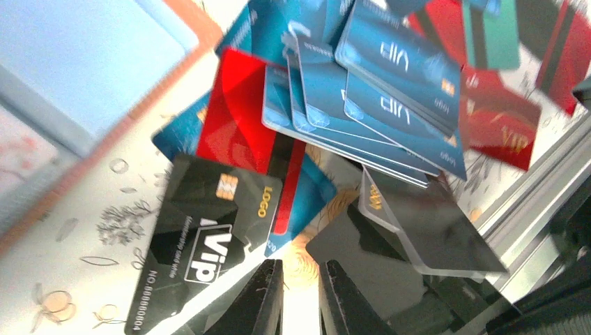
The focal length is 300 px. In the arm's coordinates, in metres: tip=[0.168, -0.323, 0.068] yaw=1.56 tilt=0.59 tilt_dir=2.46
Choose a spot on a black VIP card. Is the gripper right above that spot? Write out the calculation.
Black VIP card: at (220, 202)
Spot straight below the gripper: (256, 237)
Error right in the image: about -0.017 m
Error up in the image: about 0.019 m
Image right, in the arm's axes = (cos(yaw), sin(yaw)) = (cos(1.56), sin(1.56)) = (0.011, 1.000)
Image up, in the arm's axes = (-sin(yaw), cos(yaw)) = (-1.000, 0.011)
Move = error right * image right + error up * image up = -0.017 * (0.011, 1.000) + 0.019 * (-1.000, 0.011) = (-0.019, -0.017) m
Goal = tip + move = (0.168, -0.323) + (-0.019, -0.017) = (0.149, -0.340) m
Distance to move = sqrt((-0.019)^2 + (-0.017)^2) = 0.025 m
Lined up (within 0.02 m)? 0.025 >= 0.02, so no
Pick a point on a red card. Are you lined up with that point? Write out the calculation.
Red card: at (239, 143)
Spot straight below the gripper: (256, 237)
Error right in the image: about -0.009 m
Error up in the image: about 0.048 m
Image right, in the arm's axes = (cos(yaw), sin(yaw)) = (cos(1.56), sin(1.56)) = (0.011, 1.000)
Image up, in the arm's axes = (-sin(yaw), cos(yaw)) = (-1.000, 0.011)
Move = error right * image right + error up * image up = -0.009 * (0.011, 1.000) + 0.048 * (-1.000, 0.011) = (-0.048, -0.008) m
Goal = tip + move = (0.168, -0.323) + (-0.048, -0.008) = (0.120, -0.331) m
Distance to move = sqrt((-0.048)^2 + (-0.008)^2) = 0.049 m
Lined up (within 0.02 m)? 0.049 >= 0.02, so no
